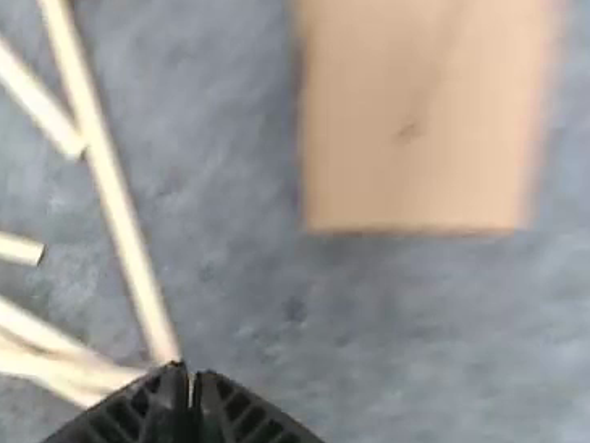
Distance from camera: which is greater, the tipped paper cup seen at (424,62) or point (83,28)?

Point (83,28).

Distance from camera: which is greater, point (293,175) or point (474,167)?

Point (293,175).

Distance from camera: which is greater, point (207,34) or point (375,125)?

Point (207,34).

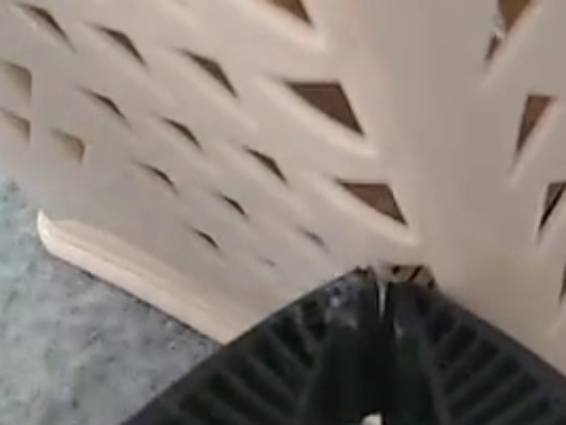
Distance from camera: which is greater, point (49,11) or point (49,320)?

Point (49,320).

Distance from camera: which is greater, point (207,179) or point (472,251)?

Point (207,179).

